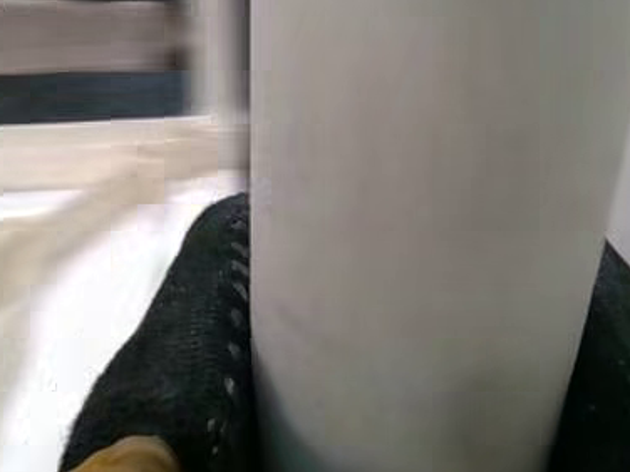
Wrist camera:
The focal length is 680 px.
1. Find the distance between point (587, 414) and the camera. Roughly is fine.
6cm or so.
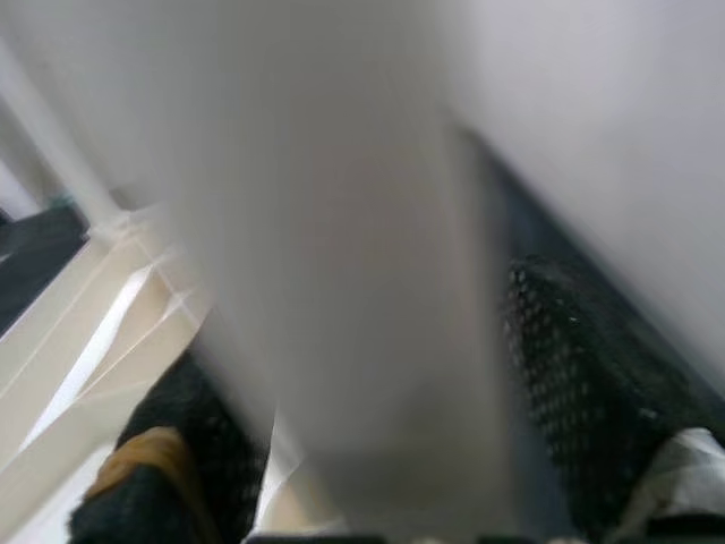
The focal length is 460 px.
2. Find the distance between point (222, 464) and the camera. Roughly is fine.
7cm or so.
